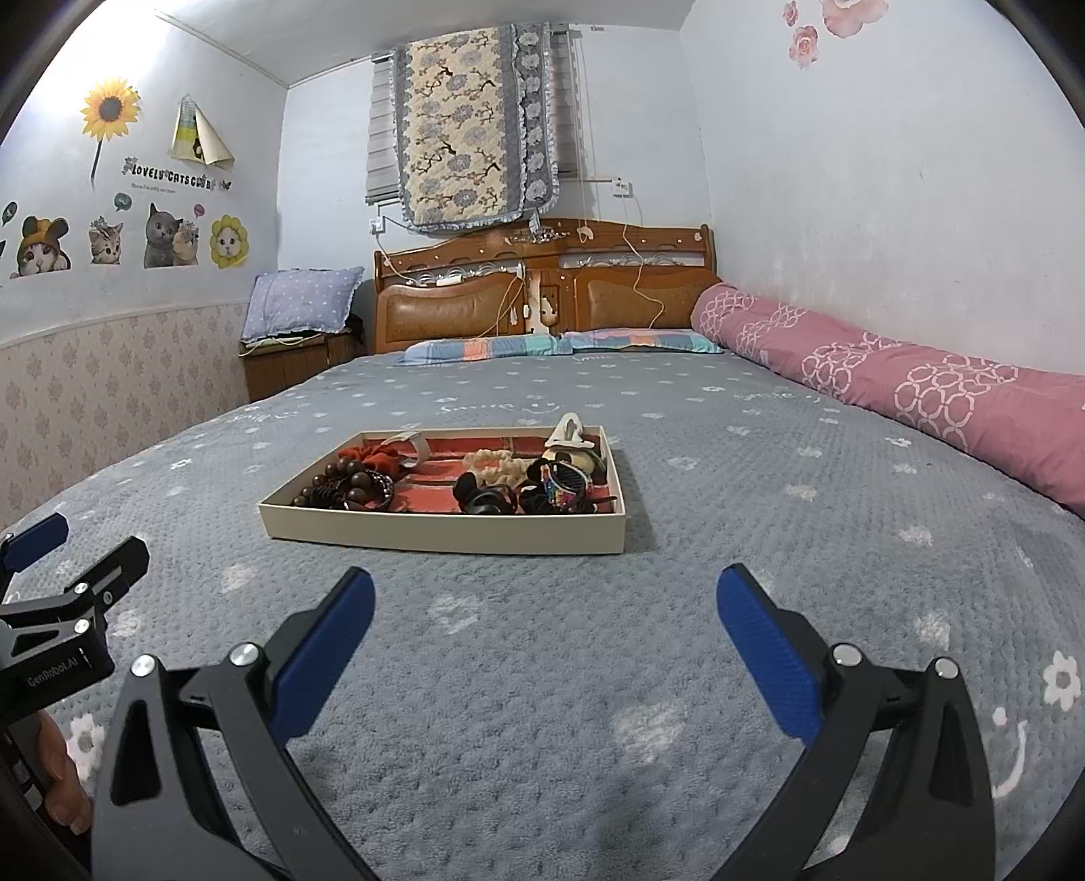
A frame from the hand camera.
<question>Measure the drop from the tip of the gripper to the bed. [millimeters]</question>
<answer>I'd estimate 103 millimeters.</answer>
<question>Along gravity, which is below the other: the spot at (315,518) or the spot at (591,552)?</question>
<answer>The spot at (591,552) is lower.</answer>
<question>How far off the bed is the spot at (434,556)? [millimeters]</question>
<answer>Its height is 0 millimeters.</answer>
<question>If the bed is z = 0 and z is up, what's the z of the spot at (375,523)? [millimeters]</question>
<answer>Its height is 26 millimeters.</answer>
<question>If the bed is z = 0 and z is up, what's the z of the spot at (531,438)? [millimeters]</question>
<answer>Its height is 19 millimeters.</answer>
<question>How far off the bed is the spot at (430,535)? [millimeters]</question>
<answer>It's 16 millimeters up.</answer>
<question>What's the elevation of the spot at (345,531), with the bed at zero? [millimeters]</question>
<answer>Its height is 16 millimeters.</answer>
